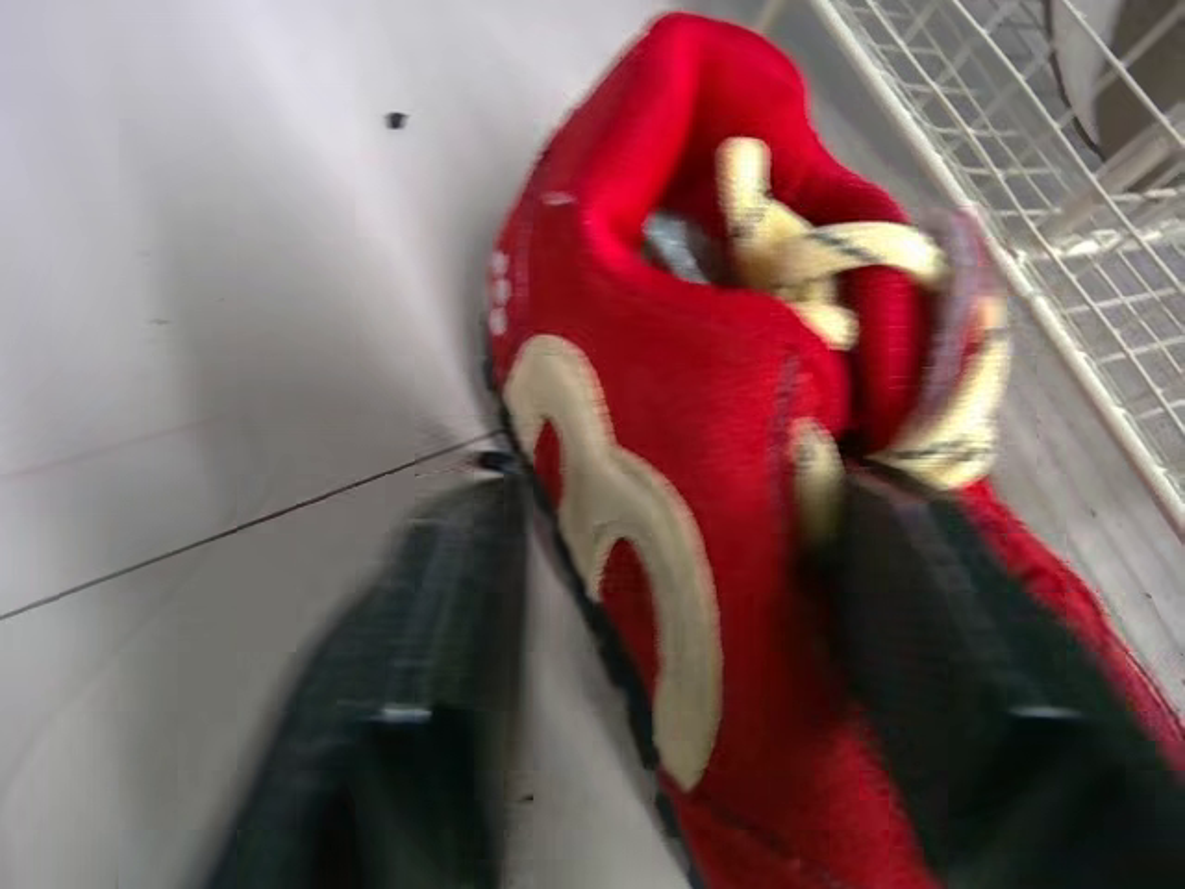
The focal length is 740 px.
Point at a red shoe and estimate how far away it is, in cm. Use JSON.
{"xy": [676, 408], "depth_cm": 9.0}
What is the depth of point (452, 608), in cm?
6.7
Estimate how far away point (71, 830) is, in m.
0.083
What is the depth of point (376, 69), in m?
0.153
